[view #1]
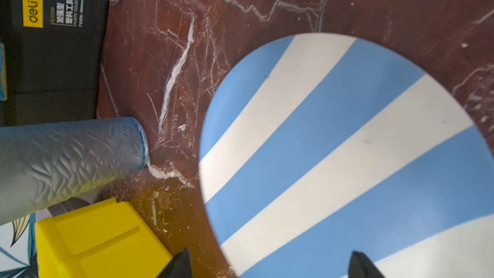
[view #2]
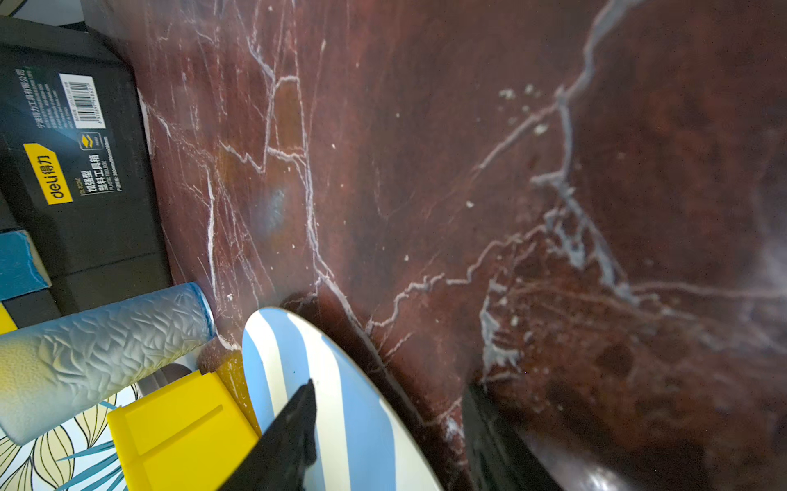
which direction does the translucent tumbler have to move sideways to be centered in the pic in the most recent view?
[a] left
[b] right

b

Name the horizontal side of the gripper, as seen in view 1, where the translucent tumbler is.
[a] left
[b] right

a

